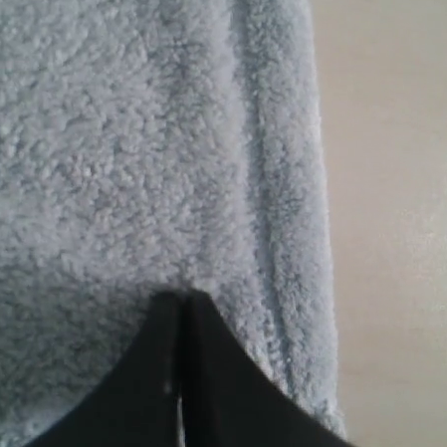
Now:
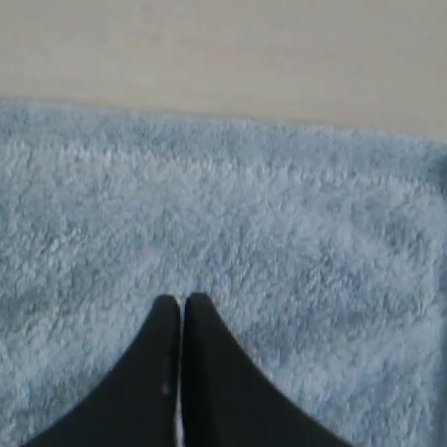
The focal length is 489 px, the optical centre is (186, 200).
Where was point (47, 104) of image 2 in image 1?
out of view
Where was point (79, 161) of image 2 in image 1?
out of view
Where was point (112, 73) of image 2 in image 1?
out of view
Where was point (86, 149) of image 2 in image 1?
out of view
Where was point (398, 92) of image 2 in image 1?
out of view
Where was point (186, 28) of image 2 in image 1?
out of view
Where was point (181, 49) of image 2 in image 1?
out of view
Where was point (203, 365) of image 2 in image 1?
on the gripper
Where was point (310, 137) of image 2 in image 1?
out of view
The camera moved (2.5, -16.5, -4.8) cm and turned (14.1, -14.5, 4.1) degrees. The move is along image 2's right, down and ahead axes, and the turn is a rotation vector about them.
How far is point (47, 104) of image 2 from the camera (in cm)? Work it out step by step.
Same point in image 1: out of view, so can't triangulate
Depth ≈ 20.1 cm
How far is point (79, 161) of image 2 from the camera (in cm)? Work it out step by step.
Same point in image 1: out of view, so can't triangulate
Depth ≈ 19.8 cm
